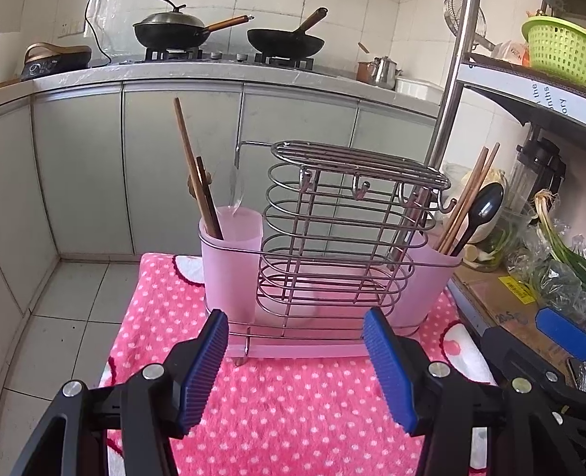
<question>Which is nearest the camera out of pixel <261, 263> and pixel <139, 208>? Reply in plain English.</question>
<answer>Pixel <261, 263>, by the look of it.</answer>
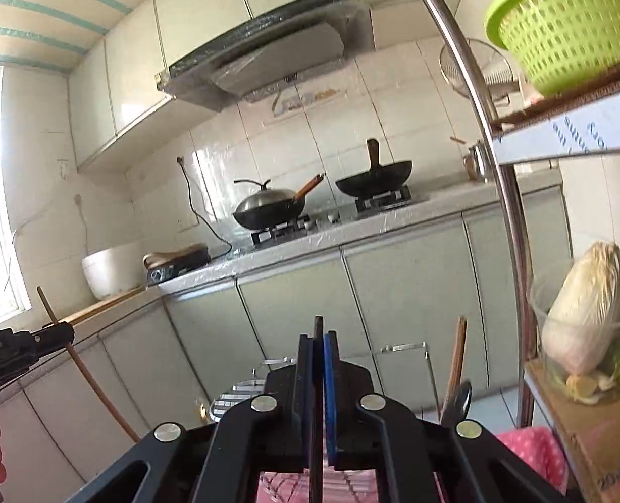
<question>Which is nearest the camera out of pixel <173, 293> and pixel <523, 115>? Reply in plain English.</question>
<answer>Pixel <523, 115>, by the look of it.</answer>
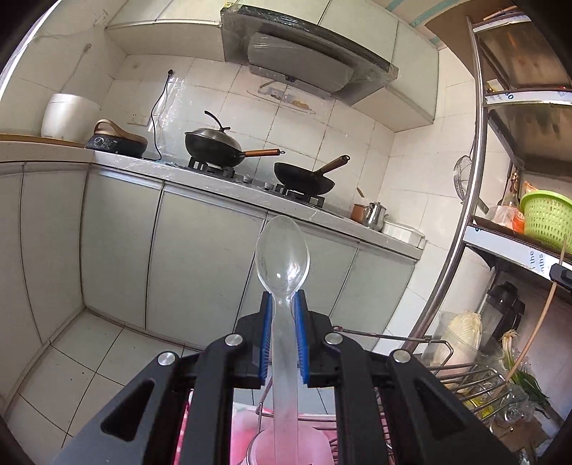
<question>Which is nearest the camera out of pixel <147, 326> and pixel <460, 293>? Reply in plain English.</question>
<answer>Pixel <460, 293>, by the look of it.</answer>
